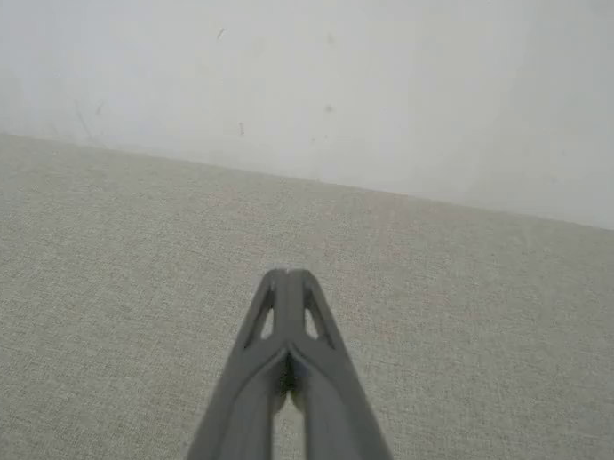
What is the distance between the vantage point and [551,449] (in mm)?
237

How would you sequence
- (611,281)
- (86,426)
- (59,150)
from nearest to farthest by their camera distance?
1. (86,426)
2. (611,281)
3. (59,150)

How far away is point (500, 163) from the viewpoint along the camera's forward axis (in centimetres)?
59.9

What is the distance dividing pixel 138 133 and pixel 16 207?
329 millimetres

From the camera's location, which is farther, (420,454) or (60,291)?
(60,291)

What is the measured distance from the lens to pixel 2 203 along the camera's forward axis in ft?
1.27

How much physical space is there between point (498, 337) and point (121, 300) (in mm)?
264

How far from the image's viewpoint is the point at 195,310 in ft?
0.97

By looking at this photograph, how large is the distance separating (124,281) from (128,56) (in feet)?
1.43

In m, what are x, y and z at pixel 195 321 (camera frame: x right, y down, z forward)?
(-0.074, 0.061, 0.286)

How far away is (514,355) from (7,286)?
0.35 m

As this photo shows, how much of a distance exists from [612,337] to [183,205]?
1.218ft

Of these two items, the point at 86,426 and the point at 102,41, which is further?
the point at 102,41

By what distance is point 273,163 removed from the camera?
0.67 metres

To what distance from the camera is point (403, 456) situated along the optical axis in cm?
22.7

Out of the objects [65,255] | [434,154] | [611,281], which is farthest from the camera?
[434,154]

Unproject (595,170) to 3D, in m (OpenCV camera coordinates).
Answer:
(0.375, -0.077, 0.578)

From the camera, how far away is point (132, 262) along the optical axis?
0.33 metres

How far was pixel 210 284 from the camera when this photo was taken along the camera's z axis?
0.32m

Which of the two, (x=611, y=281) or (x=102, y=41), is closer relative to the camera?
(x=611, y=281)

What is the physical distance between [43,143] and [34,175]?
0.11 meters

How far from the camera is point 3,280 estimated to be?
0.994 feet

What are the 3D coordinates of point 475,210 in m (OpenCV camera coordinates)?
(0.181, -0.020, 0.476)
